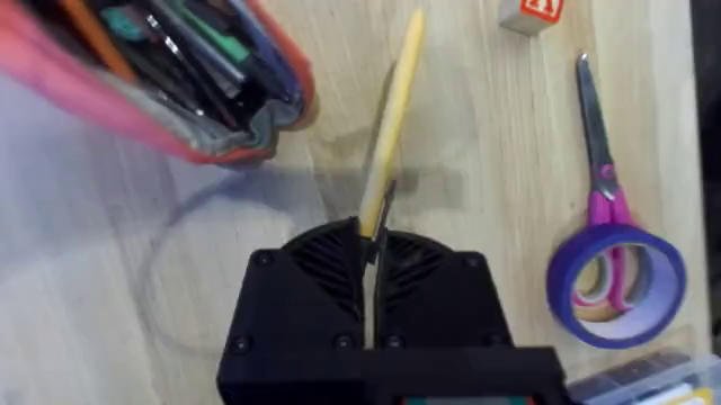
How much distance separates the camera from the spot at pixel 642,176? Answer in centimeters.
about 33.7 cm
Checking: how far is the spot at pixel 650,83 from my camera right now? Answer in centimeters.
about 32.6 cm
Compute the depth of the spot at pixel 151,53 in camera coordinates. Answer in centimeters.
about 23.2 cm
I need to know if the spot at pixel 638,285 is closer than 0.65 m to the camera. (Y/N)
Y
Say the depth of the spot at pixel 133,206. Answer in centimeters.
about 26.8 cm
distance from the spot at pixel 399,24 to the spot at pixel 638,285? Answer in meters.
about 0.285 m
